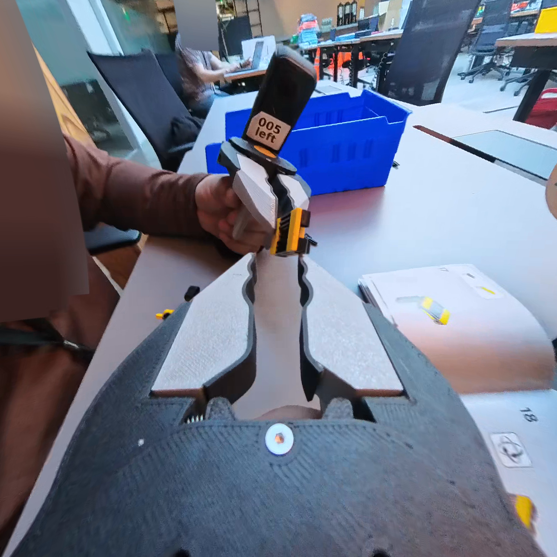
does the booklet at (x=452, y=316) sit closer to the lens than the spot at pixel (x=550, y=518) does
nope
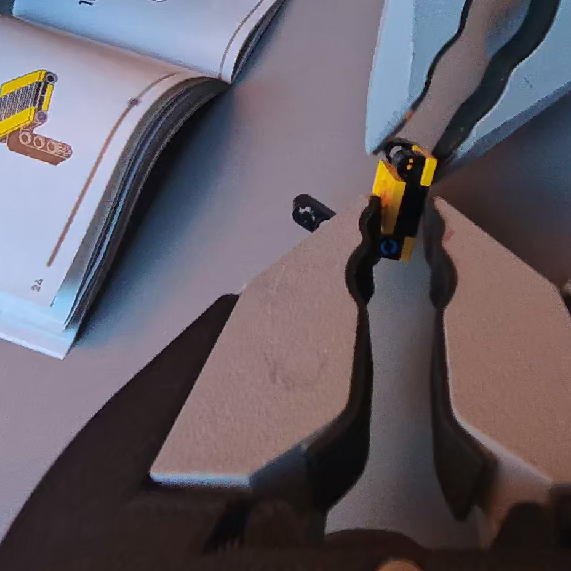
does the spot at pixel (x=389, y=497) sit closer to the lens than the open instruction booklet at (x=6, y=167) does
yep
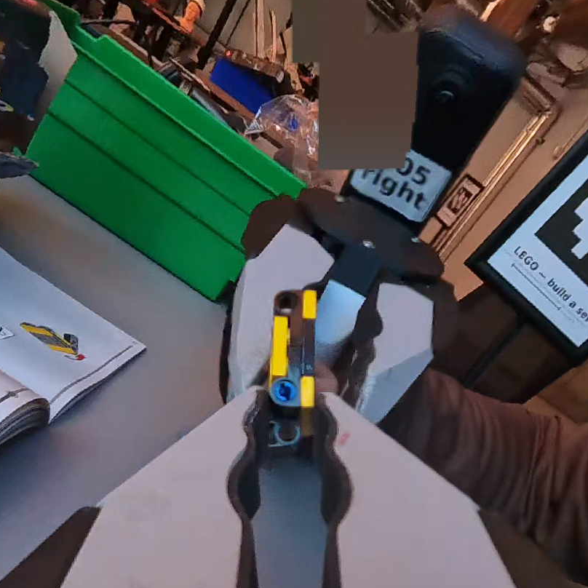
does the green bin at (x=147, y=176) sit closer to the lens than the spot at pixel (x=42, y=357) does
nope
